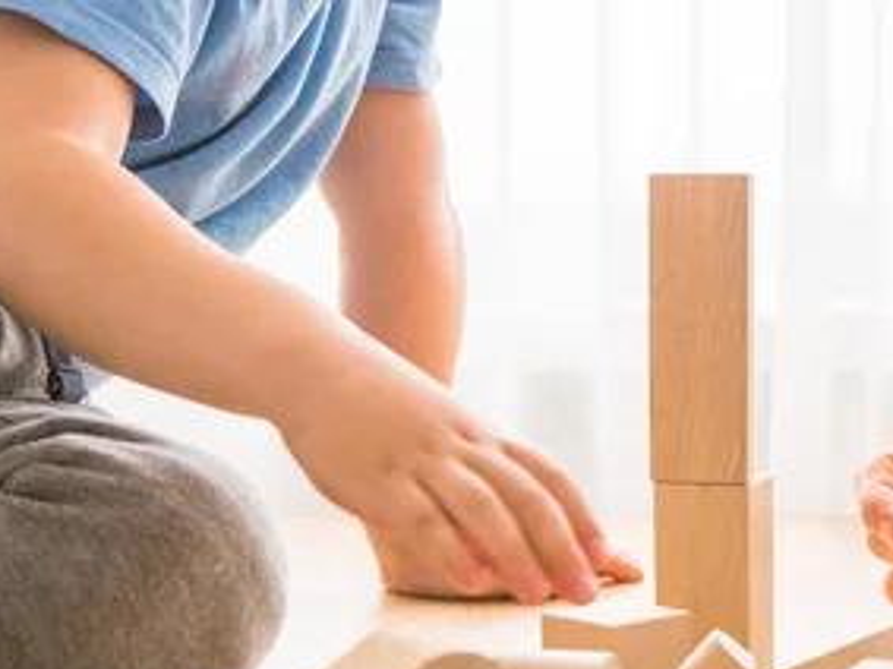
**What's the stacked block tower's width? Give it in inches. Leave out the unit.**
1.4

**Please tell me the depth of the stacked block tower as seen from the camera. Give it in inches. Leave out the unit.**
39.9

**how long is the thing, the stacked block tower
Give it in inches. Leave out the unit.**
6.0

